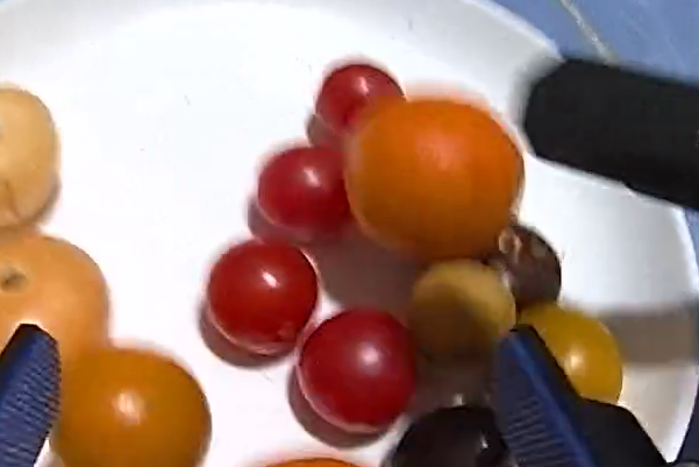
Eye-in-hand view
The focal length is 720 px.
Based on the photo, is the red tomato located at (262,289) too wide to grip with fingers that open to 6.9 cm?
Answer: No
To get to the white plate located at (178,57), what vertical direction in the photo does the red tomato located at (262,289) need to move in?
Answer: Up
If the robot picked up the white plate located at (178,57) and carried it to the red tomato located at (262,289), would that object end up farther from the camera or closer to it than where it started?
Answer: Closer
